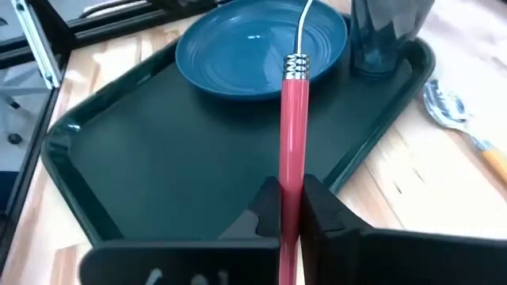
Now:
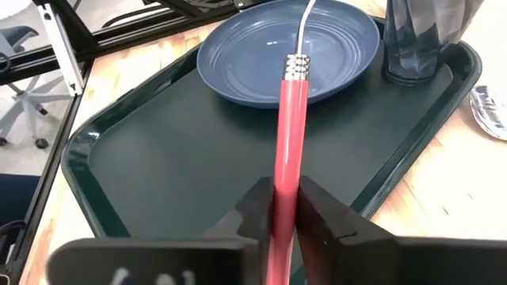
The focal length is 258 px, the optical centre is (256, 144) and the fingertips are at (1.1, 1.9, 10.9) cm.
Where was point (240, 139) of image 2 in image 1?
[219, 131]
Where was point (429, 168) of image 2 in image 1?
[387, 152]
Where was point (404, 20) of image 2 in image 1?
[365, 19]
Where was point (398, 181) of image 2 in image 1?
[359, 164]
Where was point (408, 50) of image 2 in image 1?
[371, 46]
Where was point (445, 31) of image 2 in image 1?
[401, 29]
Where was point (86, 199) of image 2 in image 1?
[69, 190]
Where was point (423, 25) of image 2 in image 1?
[381, 24]
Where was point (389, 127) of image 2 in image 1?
[354, 117]
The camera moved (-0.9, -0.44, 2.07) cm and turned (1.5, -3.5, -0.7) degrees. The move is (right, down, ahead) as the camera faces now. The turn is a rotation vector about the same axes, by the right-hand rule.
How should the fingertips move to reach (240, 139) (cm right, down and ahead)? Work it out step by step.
In image 1: (219, 131)
Lens distortion: small
Without the rotation = (219, 131) rotated by (-1.5, 3.5, 0.7) degrees = (235, 137)
Shift in x = 235 − 240 = -5 px, too small to triangulate
Depth ≈ 31.2 cm
Right of the camera = (x − centre x) × depth ÷ focal length = (240 − 256) × 31.2 ÷ 258 = -1.9 cm
Down from the camera = (y − centre y) × depth ÷ focal length = (139 − 144) × 31.2 ÷ 258 = -0.6 cm
Offset = (right, down, depth) − fingertips = (-1.9, -0.6, 31.2) − (1.1, 1.9, 10.9) = (-3.0, -2.5, 20.3) cm
If I closed now, would that point be between the fingertips? no
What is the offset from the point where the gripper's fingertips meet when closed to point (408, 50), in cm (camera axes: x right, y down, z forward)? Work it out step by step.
In image 1: (371, 46)
Lens distortion: small
Without the rotation = (371, 46) rotated by (-1.5, 3.5, 0.7) degrees = (390, 52)
Shift in x = 390 − 408 = -18 px
Pixels from centre = 390 − 256 = 134 px
Depth = (focal length × move right − pixels from centre × move ahead) ÷ shift = (258 × (-0.9) − 134 × 2.07) ÷ (-18) = (-232.2 − 277.38) ÷ (-18) = -509.58 ÷ (-18) = 28.3 cm
Right of the camera ≈ 16.9 cm
Down from the camera ≈ -10.5 cm
Offset = (right, down, depth) − fingertips = (16.9, -10.5, 28.3) − (1.1, 1.9, 10.9) = (15.8, -12.4, 17.4) cm
If I closed now, would that point be between the fingertips? no
